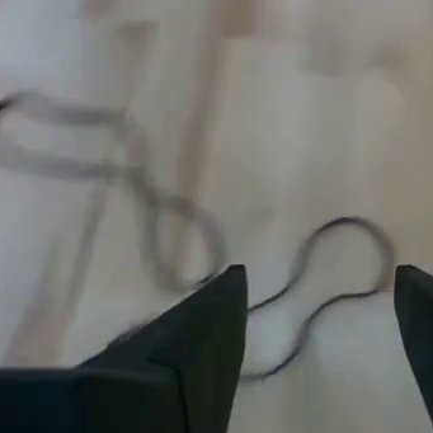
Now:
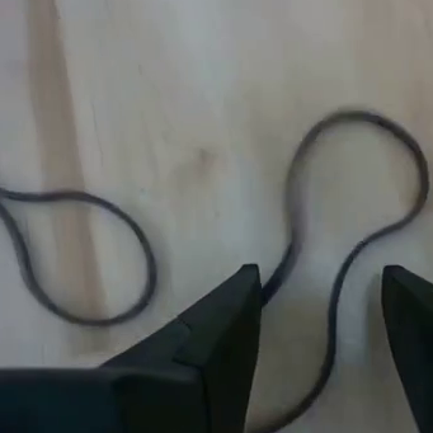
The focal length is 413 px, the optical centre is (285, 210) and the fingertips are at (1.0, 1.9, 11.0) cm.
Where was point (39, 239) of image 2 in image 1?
[161, 227]
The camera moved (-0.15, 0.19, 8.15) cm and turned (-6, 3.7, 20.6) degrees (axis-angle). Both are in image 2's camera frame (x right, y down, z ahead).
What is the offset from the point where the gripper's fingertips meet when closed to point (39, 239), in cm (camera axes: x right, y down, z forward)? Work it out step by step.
Same point in image 1: (161, 227)
Lens distortion: small
With the camera's turn undone = (161, 227) rotated by (6, -3.7, -20.6) degrees = (139, 233)
Shift in x = 139 - 39 = 100 px
Pixels from centre = 139 - 285 = -146 px
Depth = (focal length * move right - pixels from centre * move ahead) / shift = (413 * (-0.15) - (-146) * 8.15) / 100 = (-61.95 - (-1189.9)) / 100 = 1127.95 / 100 = 11.3 cm
Right of the camera = (x - centre x) * depth / focal length = (39 - 285) * 11.3 / 413 = -6.7 cm
Down from the camera = (y - centre y) * depth / focal length = (239 - 210) * 11.3 / 413 = 0.8 cm
From the fingertips = (right, down, depth) - fingertips = (-6.7, 0.8, 11.3) - (1.0, 1.9, 11.0) = (-7.7, -1.1, 0.3) cm
Between the fingers? no
